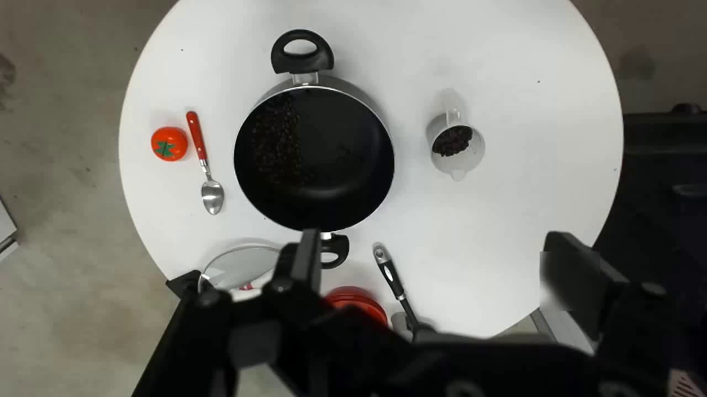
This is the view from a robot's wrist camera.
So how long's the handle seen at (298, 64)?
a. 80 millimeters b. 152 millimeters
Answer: a
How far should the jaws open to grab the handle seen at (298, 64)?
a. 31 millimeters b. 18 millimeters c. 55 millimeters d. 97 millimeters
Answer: c
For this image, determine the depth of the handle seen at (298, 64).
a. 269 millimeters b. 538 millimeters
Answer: b
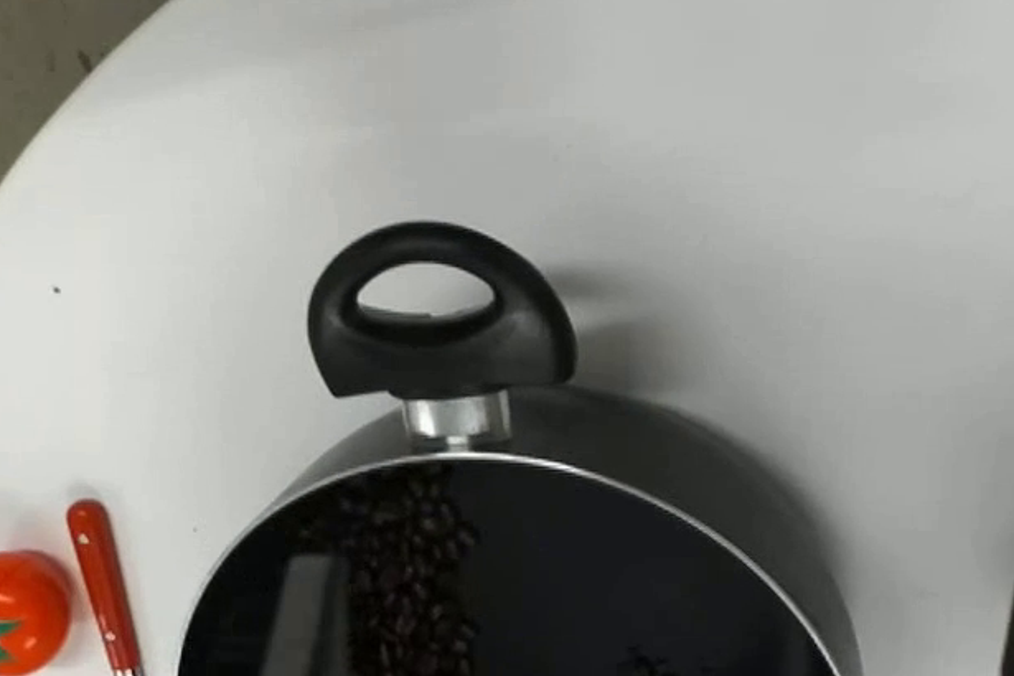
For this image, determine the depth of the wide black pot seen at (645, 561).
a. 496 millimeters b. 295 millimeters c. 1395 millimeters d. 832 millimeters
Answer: a
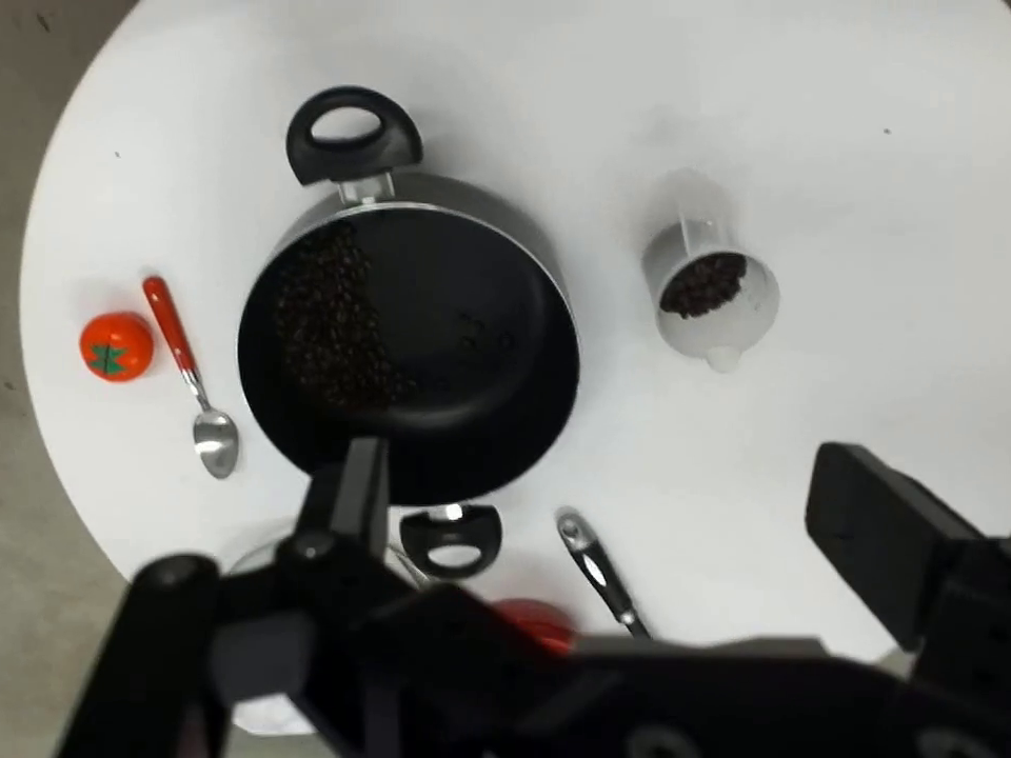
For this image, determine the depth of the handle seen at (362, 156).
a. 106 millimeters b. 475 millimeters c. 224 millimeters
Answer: b
